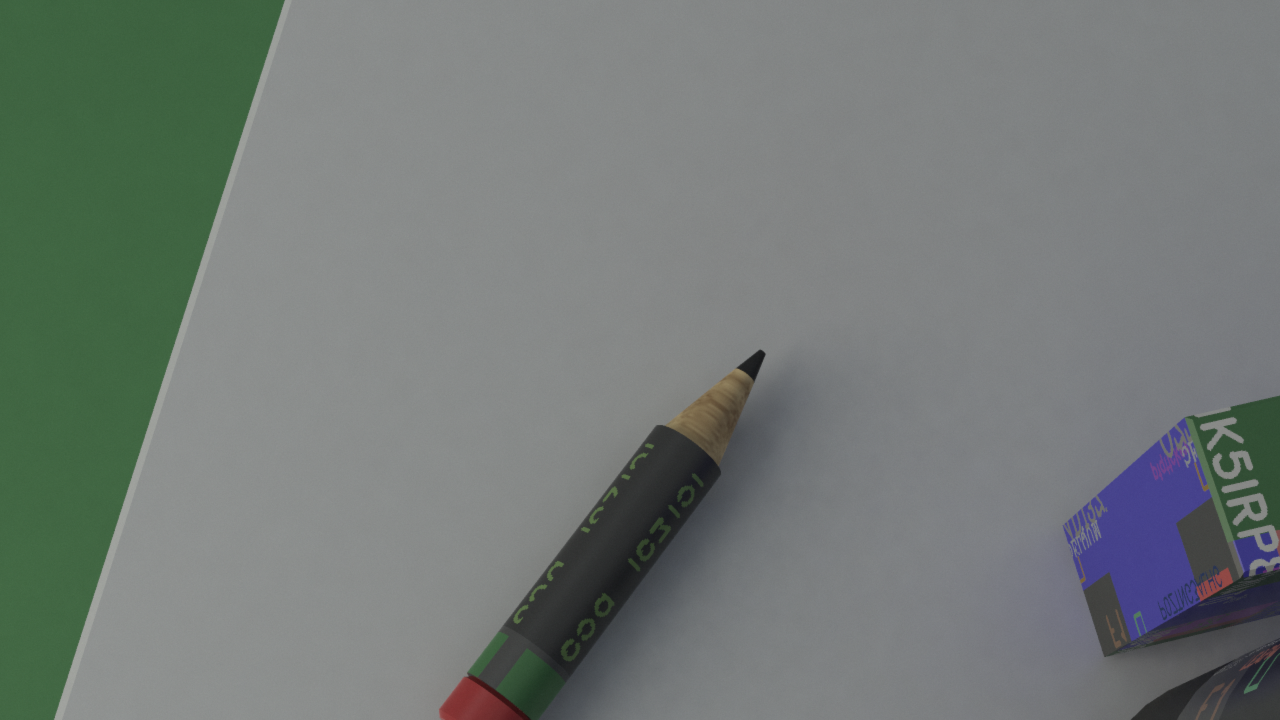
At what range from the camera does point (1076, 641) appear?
1.178 ft

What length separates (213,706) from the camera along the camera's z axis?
348 millimetres

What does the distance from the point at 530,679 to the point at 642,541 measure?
3.3cm

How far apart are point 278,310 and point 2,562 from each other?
849mm

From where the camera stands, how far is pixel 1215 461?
0.957 feet

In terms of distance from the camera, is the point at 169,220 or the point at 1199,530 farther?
the point at 169,220

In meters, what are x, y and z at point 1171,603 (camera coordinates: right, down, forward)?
(0.090, 0.041, 0.317)

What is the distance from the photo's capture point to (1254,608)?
337 mm

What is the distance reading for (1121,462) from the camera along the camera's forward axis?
371 mm

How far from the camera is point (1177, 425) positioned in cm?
29.8

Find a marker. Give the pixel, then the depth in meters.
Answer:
(603, 560), 0.344 meters

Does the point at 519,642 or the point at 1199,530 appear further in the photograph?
the point at 519,642

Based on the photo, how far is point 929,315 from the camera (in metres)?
0.379

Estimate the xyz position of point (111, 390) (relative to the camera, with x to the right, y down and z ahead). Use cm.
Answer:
(-33.5, 1.9, 118.5)

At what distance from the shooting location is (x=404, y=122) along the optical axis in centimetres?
38.7

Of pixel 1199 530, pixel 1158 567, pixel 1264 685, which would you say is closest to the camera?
pixel 1264 685

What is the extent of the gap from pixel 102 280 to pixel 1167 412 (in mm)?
951

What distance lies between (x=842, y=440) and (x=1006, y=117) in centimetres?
8.0
